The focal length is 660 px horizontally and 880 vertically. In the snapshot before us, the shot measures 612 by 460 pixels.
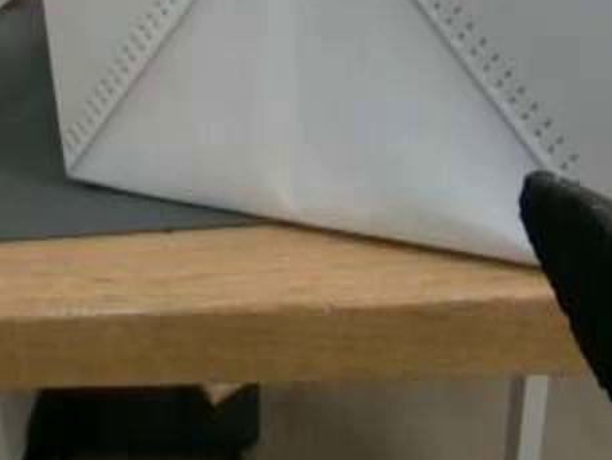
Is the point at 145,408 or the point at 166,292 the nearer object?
the point at 166,292

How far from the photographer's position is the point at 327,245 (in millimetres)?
198

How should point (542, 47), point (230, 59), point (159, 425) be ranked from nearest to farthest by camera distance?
point (542, 47), point (230, 59), point (159, 425)

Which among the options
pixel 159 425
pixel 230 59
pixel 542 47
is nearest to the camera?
pixel 542 47

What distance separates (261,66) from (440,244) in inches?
2.58

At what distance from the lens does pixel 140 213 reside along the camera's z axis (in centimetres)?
21.8

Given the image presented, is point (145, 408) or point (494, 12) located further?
point (145, 408)

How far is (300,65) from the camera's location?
0.197 m

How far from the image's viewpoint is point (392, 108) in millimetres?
190

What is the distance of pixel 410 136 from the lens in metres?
0.190

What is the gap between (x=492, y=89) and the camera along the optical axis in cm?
17.8

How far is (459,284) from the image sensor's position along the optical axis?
17.9 centimetres

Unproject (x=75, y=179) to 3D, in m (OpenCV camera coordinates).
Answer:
(-0.087, -0.014, 0.238)

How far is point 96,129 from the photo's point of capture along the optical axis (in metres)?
0.229

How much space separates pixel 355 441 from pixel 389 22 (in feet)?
3.529

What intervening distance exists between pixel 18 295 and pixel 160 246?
44 mm

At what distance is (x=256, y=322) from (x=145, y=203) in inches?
2.68

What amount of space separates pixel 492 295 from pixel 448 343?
0.014 meters

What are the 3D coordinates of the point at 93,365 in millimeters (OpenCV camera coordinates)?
(-61, 29, 182)

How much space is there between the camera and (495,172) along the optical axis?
0.184 metres

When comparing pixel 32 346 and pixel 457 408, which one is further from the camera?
pixel 457 408

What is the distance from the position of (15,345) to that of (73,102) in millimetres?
78

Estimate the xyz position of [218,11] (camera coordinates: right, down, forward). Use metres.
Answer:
(-0.027, -0.051, 0.200)
